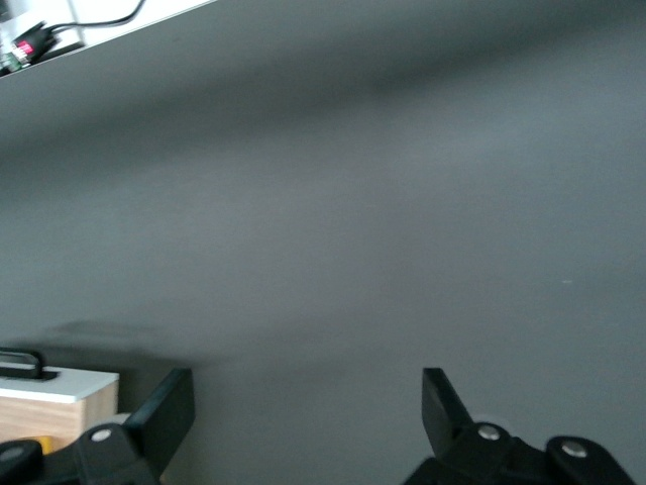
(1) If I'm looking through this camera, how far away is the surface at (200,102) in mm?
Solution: 563 mm
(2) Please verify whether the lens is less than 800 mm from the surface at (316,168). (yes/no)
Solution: yes
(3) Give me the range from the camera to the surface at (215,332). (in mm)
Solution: 607 mm
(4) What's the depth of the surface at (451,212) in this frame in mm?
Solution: 539 mm
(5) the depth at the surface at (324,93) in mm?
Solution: 540 mm
